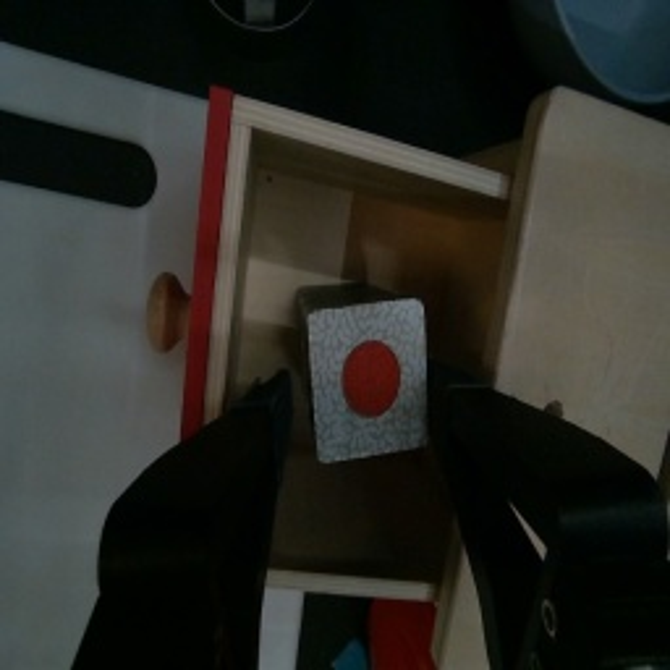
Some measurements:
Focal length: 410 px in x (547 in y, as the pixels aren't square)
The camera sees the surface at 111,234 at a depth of 20.2cm.
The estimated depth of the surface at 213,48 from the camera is 20.3cm.
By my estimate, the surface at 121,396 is 21.4cm from the camera.
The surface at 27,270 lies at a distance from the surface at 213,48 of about 12.2cm.
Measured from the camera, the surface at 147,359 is 21.5cm away.
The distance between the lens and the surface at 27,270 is 19.5cm.
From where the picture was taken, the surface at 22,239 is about 19.3cm away.
